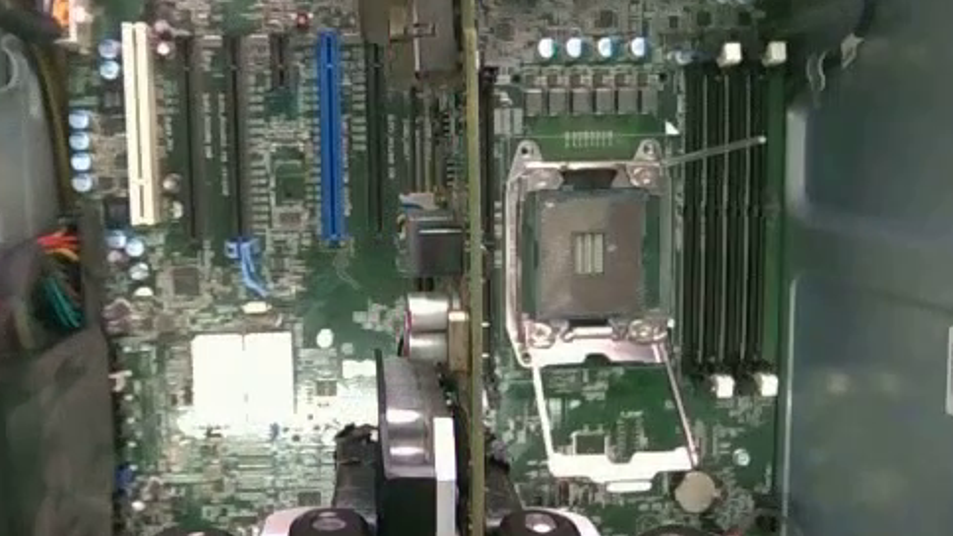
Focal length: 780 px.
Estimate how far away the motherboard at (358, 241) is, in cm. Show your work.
Real span ≈ 30.4 cm
Edges: (110, 264), (778, 204)
Span in pixels = sqrt((778 - 110)^2 + (264 - 204)^2) = 671 px
Depth = focal length * real span / span in pixels = 780 * 30.4 / 671 = 35.3 cm
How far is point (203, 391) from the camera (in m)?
0.35
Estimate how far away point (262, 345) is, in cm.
34.8
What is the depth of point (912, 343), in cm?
27.2
